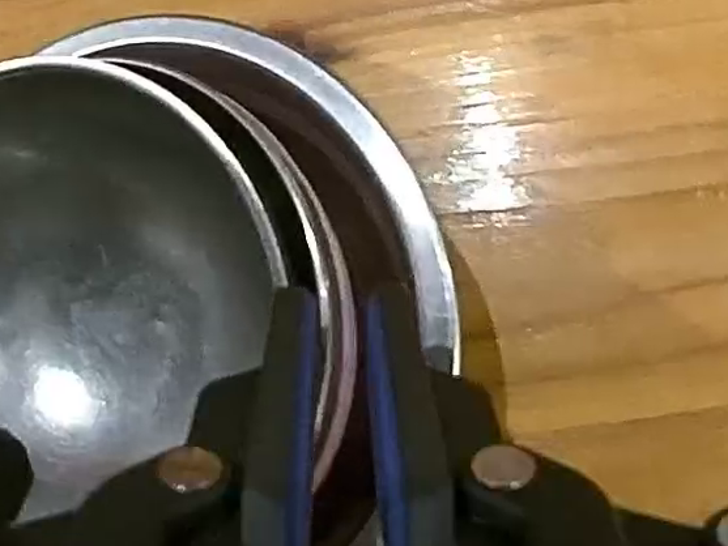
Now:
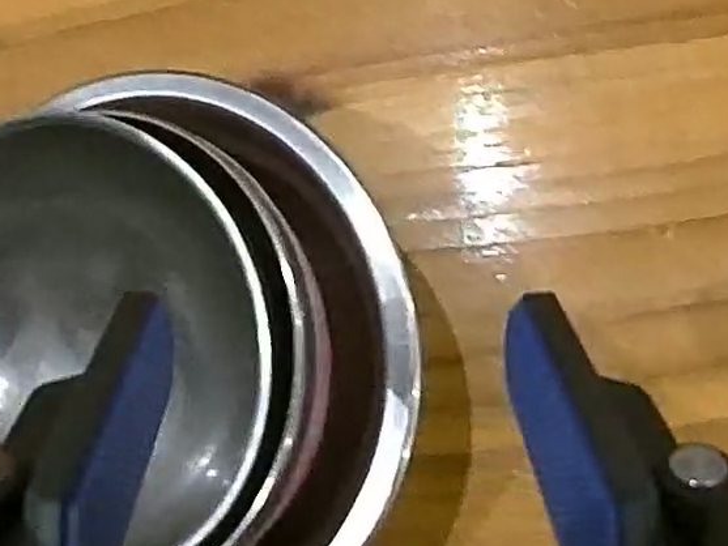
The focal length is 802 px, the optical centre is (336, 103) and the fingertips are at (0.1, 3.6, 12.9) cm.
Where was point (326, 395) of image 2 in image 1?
[353, 372]
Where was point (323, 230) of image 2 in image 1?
[348, 190]
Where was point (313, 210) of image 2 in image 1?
[335, 168]
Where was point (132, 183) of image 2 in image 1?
[134, 139]
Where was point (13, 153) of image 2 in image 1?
[0, 107]
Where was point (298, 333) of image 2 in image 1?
[323, 304]
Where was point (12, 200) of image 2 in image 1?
out of view
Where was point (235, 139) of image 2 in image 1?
[250, 89]
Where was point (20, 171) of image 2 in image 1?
[7, 128]
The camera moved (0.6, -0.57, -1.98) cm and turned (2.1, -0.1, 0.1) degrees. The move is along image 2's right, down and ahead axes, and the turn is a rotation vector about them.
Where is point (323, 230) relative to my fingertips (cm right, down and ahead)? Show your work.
Match in image 1: (348, 190)
Lens distortion: small
Without the rotation = (348, 190) rotated by (-2.1, 0.1, -0.1) degrees = (350, 220)
Shift in x = 350 − 323 = 27 px
Pixels from centre = 350 − 336 = 14 px
Depth = (focal length × move right − pixels from centre × move ahead) / shift = (802 × 0.6 − 14 × (-1.98)) / 27 = (481.2 − (-27.72)) / 27 = 508.92 / 27 = 18.8 cm
Right of the camera = (x − centre x) × depth / focal length = (323 − 336) × 18.8 / 802 = -0.3 cm
Down from the camera = (y − centre y) × depth / focal length = (230 − 103) × 18.8 / 802 = 3.0 cm
From the fingertips = (right, down, depth) − fingertips = (-0.3, 3.0, 18.8) − (0.1, 3.6, 12.9) = (-0.4, -0.6, 5.9) cm
If I closed now, would that point be between the fingertips? no
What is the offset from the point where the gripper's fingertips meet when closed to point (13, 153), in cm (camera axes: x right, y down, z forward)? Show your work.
Match in image 1: (0, 107)
Lens distortion: too large to triangulate
Depth by eye ≈ 18.1 cm
Right of the camera ≈ -7.7 cm
Down from the camera ≈ 1.2 cm
From the fingertips = (right, down, depth) − fingertips = (-7.7, 1.2, 18.1) − (0.1, 3.6, 12.9) = (-7.8, -2.4, 5.2) cm
If I closed now, would that point be between the fingertips? no
